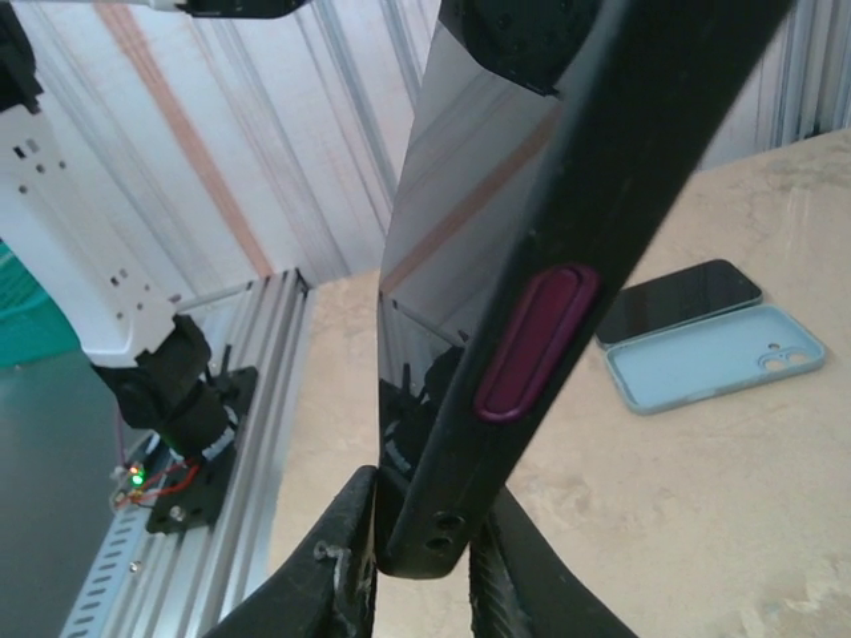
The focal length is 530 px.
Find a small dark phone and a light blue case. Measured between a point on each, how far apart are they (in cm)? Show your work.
Small dark phone: at (710, 289), depth ≈ 47.9 cm
Light blue case: at (751, 346), depth ≈ 42.2 cm
Gap across the image ≈ 4.9 cm
Depth gap = 47.9 - 42.2 = 5.7 cm
Straight-line distance = √(gap across the image² + depth gap²) = √(4.9² + 5.7²) = 7.5 cm
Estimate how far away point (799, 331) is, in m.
0.42
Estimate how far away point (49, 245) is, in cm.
36.8
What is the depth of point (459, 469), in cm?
6.2
